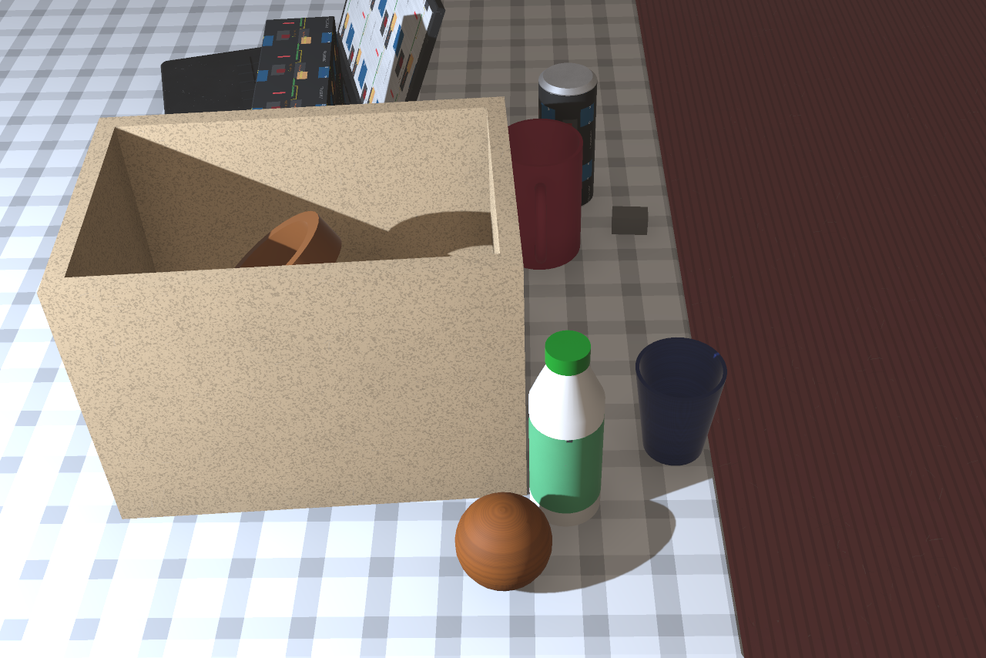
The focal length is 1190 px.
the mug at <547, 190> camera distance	101.9 cm.
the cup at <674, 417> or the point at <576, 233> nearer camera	The cup at <674, 417>.
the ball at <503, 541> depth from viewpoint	77.8 cm.
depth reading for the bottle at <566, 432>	79.3 cm.
